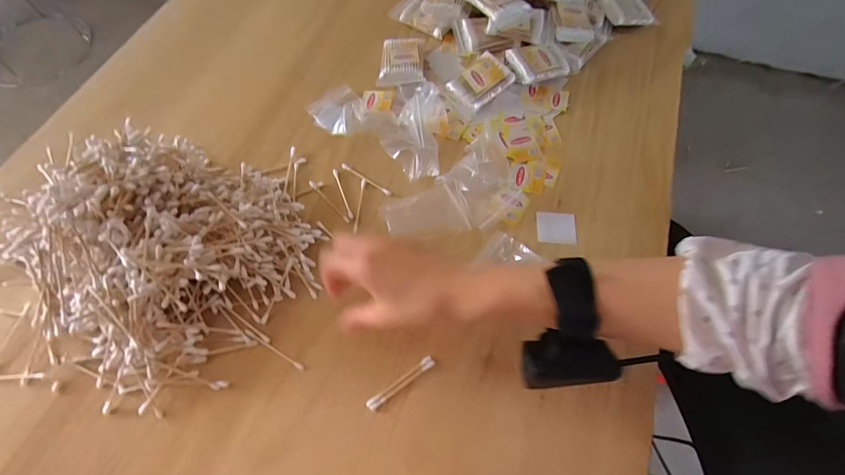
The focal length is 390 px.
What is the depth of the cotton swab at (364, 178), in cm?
46.6
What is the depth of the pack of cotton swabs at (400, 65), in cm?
53.1
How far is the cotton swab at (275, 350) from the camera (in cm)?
38.1
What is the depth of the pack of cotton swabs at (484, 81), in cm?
50.7
